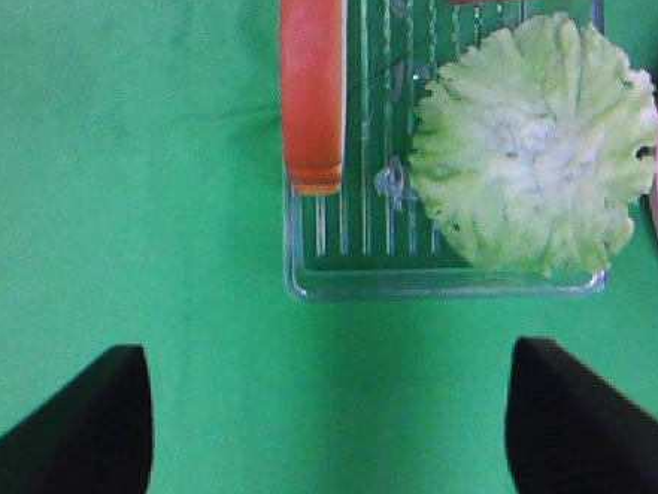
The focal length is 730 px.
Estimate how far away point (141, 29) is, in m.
0.339
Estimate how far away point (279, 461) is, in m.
0.343
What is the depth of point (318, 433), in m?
0.345
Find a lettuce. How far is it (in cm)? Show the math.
Position in the image: (536, 135)
Endpoints: (521, 272), (547, 15)
Size in pixels = √((547 − 521)² + (272 − 15)²) = 258 px
True size ≈ 11.5 cm
Depth = focal length × true size ÷ size in pixels = 730 × 11.5 ÷ 258 = 32.5 cm
